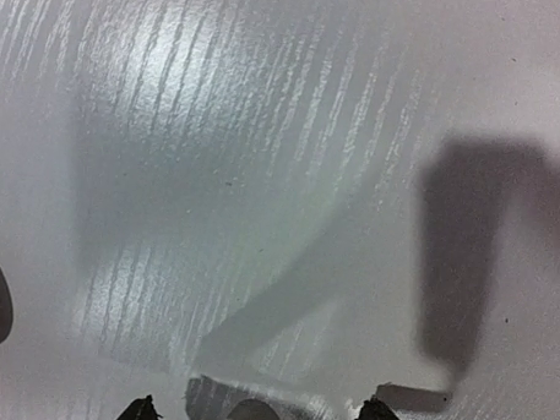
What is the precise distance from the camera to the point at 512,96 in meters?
0.087

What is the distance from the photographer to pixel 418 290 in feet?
0.317

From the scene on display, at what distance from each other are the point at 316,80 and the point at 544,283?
0.077 meters

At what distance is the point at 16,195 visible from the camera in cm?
10.5

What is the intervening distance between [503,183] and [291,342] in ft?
0.214

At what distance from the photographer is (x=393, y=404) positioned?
102 mm

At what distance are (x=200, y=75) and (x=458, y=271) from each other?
78 mm

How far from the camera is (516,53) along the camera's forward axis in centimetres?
8.5

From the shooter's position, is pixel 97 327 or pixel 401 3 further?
pixel 97 327

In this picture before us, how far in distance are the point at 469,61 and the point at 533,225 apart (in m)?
0.042

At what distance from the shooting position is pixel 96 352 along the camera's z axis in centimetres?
11.0

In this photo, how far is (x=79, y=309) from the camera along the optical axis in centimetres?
10.8

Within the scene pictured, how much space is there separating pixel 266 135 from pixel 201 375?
0.066 meters

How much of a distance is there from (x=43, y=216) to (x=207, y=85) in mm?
60

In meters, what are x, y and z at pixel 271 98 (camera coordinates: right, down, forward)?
(-0.002, -0.025, 0.094)

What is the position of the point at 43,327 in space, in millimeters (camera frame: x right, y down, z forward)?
(-72, 36, 111)

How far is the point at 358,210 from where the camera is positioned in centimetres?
9.5

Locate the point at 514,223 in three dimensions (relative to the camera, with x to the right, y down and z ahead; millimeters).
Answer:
(57, 3, 91)

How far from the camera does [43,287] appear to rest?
10.9 cm
